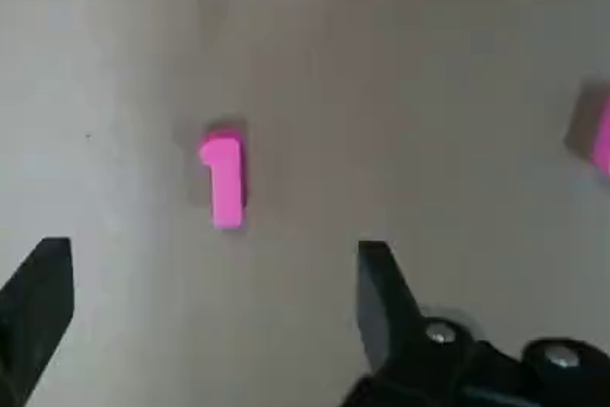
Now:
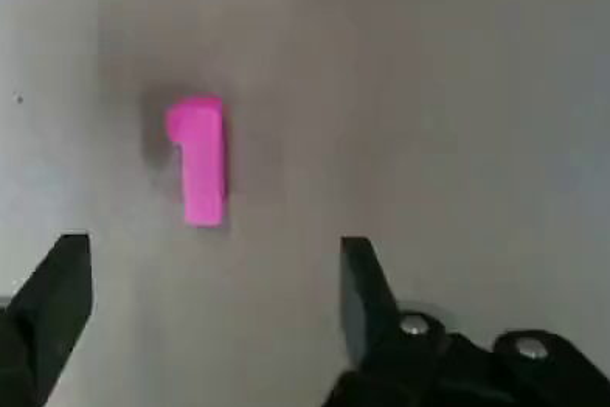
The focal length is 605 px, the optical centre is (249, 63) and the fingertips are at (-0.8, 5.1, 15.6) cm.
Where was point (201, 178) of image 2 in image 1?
[225, 191]
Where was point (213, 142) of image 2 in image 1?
[235, 162]
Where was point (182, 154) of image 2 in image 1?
[211, 172]
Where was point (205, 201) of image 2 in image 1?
[228, 209]
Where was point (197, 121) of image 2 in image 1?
[223, 147]
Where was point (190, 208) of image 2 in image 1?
[216, 215]
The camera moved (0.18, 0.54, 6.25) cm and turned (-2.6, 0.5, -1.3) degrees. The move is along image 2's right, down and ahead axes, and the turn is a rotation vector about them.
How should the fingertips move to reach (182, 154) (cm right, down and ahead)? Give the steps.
Match in image 1: (211, 172)
Lens distortion: small
With the camera's turn undone = (211, 172) rotated by (2.6, -0.5, 1.3) degrees = (204, 143)
Disparity in x = 204 - 182 = 22 px
Pixels from centre = 204 - 249 = -45 px
Depth = (focal length · move right - pixels from centre · move ahead) / disparity = (605 · 0.18 - (-45) · 6.25) / 22 = (108.9 - (-281.25)) / 22 = 390.15 / 22 = 17.7 cm
Right of the camera = (x - centre x) · depth / focal length = (182 - 249) · 17.7 / 605 = -2.0 cm
Down from the camera = (y - centre y) · depth / focal length = (154 - 63) · 17.7 / 605 = 2.7 cm
From the fingertips = (right, down, depth) - fingertips = (-2.0, 2.7, 17.7) - (-0.8, 5.1, 15.6) = (-1.2, -2.4, 2.1) cm
If I closed now, would that point be between the fingertips? no
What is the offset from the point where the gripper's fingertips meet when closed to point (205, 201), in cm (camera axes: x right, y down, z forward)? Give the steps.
Match in image 1: (228, 209)
Lens distortion: small
With the camera's turn undone = (228, 209) rotated by (2.6, -0.5, 1.3) degrees = (220, 180)
Disparity in y = 180 - 201 = -21 px
Pixels from centre = 180 - 63 = 117 px
Depth = (focal length · move down - pixels from centre · move ahead) / disparity = (605 · 0.54 - 117 · 6.25) / (-21) = (326.7 - 731.25) / (-21) = -404.55 / (-21) = 19.3 cm
Right of the camera = (x - centre x) · depth / focal length = (205 - 249) · 19.3 / 605 = -1.4 cm
Down from the camera = (y - centre y) · depth / focal length = (201 - 63) · 19.3 / 605 = 4.4 cm
From the fingertips = (right, down, depth) - fingertips = (-1.4, 4.4, 19.3) - (-0.8, 5.1, 15.6) = (-0.6, -0.7, 3.7) cm
If I closed now, would that point be between the fingertips? no
